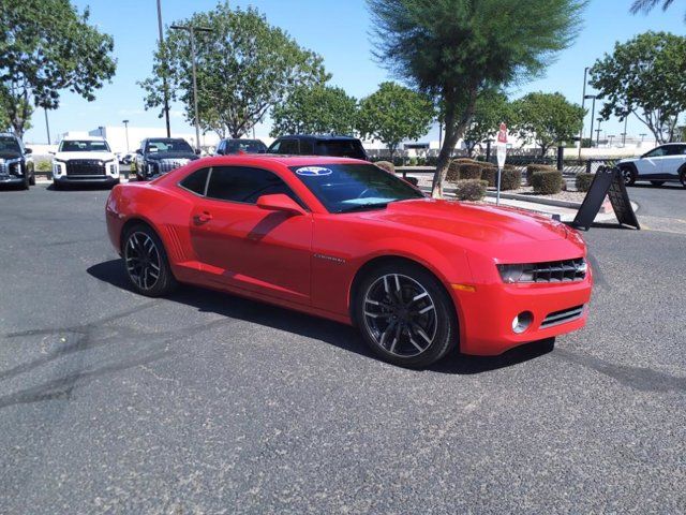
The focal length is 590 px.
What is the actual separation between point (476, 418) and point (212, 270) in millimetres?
2768

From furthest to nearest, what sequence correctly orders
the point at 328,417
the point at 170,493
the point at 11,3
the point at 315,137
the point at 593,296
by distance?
the point at 11,3 > the point at 315,137 > the point at 593,296 > the point at 328,417 > the point at 170,493

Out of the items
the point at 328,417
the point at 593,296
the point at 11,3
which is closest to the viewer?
the point at 328,417

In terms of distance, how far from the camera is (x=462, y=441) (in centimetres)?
307

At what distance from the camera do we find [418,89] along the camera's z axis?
17672 millimetres

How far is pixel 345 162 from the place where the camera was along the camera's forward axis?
5422 millimetres

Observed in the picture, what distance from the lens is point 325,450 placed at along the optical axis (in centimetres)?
298

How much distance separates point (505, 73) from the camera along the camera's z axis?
54.6ft

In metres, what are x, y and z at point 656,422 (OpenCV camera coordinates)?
(1.74, 0.91, 3.27)

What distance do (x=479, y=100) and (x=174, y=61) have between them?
23.3m

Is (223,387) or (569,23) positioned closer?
(223,387)

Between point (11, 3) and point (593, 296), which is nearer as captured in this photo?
point (593, 296)

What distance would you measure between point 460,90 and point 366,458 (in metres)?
15.8

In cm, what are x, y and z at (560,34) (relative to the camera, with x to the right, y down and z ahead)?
(590, -604, 1599)

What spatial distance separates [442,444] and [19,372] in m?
2.88

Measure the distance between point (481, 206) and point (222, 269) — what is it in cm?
230

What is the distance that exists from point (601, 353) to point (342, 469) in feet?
8.11

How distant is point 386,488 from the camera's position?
2.65 metres

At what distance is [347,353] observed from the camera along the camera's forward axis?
14.2ft

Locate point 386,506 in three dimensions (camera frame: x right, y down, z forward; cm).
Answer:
(19, 107, 252)

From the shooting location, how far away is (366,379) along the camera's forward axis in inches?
152

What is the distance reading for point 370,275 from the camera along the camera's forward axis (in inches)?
162

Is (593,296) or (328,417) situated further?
(593,296)
